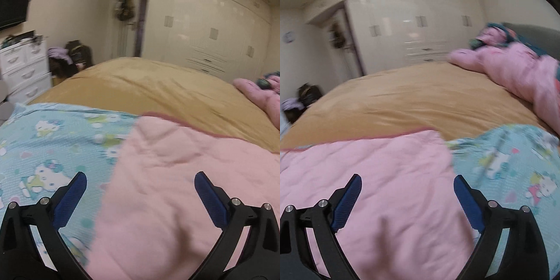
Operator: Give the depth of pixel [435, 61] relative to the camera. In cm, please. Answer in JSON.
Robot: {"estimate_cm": 203.7}
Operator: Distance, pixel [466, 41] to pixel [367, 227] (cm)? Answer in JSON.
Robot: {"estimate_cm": 263.2}
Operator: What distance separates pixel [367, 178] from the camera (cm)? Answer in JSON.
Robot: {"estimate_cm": 17.9}
